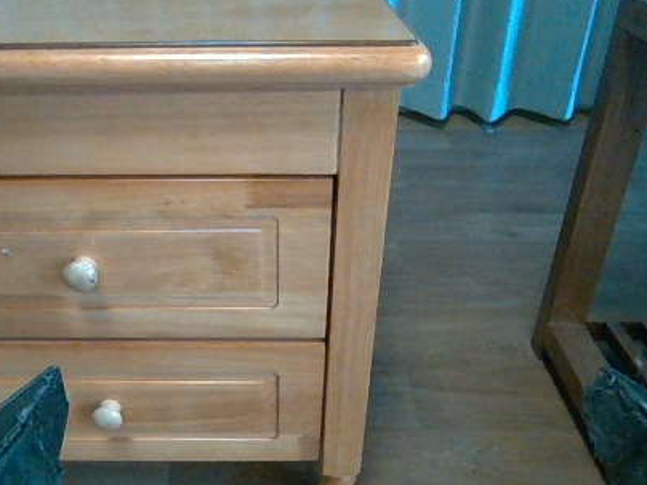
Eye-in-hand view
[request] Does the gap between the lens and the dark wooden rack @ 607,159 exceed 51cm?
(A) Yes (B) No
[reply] A
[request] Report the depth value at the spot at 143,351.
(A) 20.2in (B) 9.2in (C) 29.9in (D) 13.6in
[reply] A
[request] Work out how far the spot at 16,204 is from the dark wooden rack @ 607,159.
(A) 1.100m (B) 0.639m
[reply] B
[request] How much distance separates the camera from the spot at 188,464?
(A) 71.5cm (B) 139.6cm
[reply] A
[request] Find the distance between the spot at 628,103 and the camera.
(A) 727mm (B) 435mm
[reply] A
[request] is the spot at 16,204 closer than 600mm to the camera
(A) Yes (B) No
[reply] A
